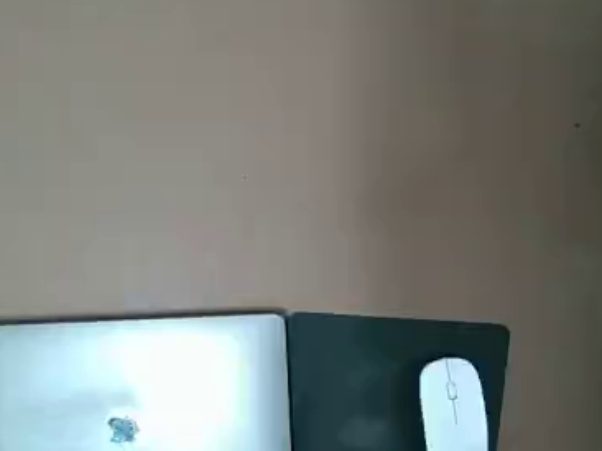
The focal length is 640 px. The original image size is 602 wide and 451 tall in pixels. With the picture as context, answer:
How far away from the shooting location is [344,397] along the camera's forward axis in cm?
58.7

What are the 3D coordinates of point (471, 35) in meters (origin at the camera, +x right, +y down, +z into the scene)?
(0.149, -0.165, 0.569)

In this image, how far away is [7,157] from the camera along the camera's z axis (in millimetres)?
573

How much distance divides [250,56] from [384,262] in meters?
0.216

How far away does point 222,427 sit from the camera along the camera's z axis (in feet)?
1.904

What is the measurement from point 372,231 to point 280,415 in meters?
0.190

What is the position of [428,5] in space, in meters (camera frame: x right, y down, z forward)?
(0.111, -0.190, 0.567)

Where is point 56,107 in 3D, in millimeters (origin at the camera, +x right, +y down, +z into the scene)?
(-214, -102, 570)

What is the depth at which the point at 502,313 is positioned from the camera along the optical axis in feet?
1.921

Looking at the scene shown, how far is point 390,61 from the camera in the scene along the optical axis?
57.0 centimetres

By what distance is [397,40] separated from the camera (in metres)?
0.569

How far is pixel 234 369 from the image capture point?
1.893 feet

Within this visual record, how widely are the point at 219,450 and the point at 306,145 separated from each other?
0.955 feet

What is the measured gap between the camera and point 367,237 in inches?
22.84

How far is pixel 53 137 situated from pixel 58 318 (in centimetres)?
16.3

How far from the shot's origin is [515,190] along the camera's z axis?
0.578 meters

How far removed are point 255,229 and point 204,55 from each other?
0.517 feet

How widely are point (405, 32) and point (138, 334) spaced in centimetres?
35.8
